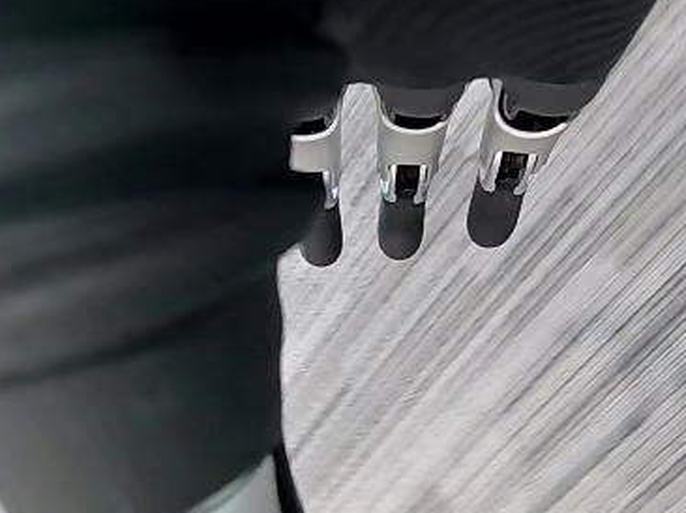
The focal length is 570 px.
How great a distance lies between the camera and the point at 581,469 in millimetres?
555

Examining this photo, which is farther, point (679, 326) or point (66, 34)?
point (679, 326)

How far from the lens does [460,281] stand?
0.609 metres

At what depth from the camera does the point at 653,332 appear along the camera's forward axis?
527 millimetres

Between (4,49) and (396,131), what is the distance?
12.0cm

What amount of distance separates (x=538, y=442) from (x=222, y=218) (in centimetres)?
59.5

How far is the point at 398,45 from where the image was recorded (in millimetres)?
85

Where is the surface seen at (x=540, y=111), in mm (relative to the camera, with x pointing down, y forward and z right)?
(-33, 131, 45)

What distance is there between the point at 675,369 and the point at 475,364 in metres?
0.189

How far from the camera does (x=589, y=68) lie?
0.102 meters

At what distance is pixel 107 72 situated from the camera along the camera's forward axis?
4.8cm

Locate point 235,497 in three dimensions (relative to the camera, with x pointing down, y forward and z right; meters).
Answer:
(0.029, 0.066, -0.013)

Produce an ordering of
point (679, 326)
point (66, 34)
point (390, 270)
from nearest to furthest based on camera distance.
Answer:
point (66, 34)
point (679, 326)
point (390, 270)

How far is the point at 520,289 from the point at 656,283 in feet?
0.410

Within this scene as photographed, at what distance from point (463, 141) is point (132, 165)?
0.584m

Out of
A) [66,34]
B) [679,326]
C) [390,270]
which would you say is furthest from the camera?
[390,270]

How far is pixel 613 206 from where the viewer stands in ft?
1.775

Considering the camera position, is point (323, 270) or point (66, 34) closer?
point (66, 34)

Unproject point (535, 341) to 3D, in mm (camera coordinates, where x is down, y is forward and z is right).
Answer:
(89, 574, 198)

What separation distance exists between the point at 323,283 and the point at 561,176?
0.292 meters

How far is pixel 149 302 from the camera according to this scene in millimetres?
55

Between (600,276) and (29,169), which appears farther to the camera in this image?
(600,276)

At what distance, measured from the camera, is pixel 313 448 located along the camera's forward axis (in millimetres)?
696
